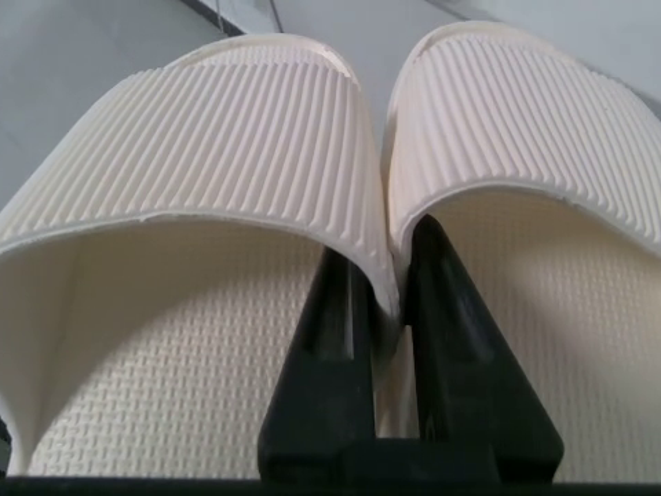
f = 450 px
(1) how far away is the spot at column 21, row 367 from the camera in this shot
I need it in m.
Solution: 0.114m
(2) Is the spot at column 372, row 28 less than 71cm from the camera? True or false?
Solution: true
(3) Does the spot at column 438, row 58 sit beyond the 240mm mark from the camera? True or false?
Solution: false
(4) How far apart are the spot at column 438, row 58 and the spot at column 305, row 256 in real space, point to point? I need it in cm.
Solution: 7.6cm
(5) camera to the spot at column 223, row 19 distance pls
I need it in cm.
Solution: 143.4cm
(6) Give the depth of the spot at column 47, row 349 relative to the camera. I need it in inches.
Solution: 4.8in
